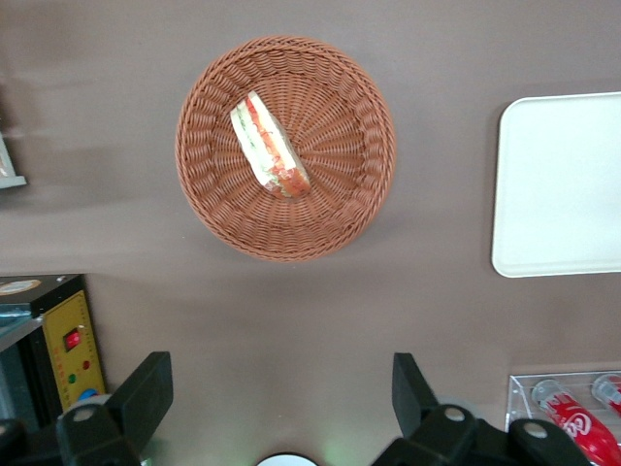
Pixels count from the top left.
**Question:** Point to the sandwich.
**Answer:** (x=269, y=146)

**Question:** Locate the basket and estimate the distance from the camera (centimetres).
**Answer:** (x=359, y=193), 54 centimetres

